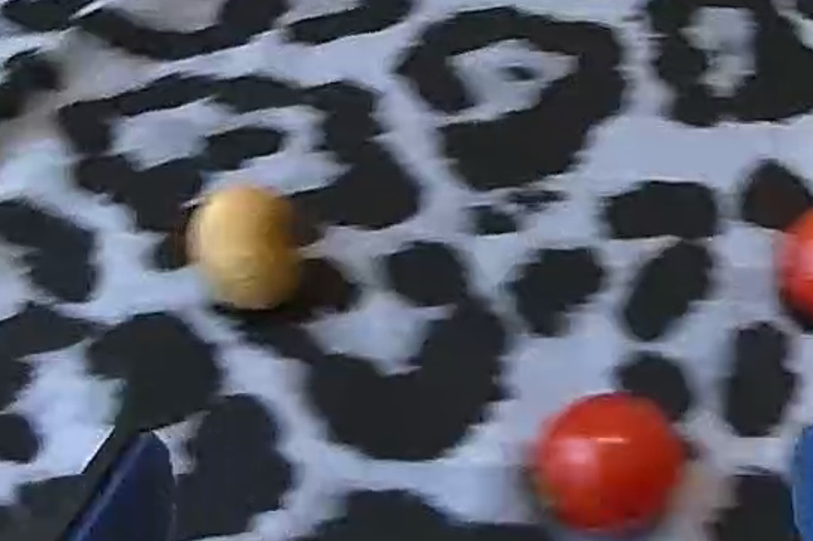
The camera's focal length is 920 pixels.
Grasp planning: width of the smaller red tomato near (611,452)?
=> 28 mm or so.
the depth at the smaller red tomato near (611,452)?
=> The depth is 166 mm.
